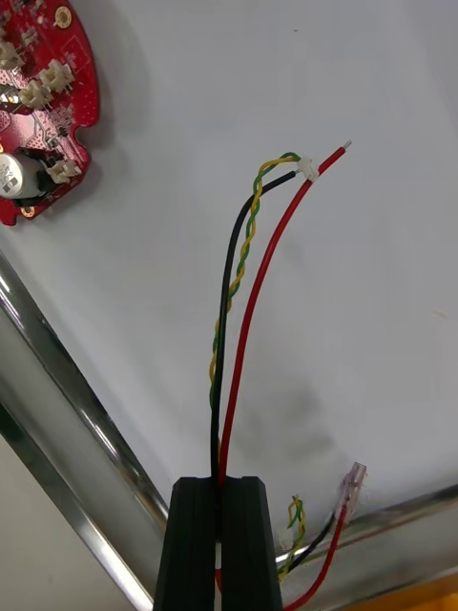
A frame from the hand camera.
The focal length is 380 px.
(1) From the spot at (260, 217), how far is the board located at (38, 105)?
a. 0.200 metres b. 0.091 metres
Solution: b.
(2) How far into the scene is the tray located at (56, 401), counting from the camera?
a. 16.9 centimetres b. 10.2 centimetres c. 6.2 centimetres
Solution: a.
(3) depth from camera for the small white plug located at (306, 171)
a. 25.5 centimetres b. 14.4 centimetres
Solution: b.
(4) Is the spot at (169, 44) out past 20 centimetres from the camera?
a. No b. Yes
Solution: a.
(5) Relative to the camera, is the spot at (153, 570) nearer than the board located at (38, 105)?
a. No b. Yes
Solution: a.
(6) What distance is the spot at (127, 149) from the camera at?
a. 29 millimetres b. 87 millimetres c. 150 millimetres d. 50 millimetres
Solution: c.
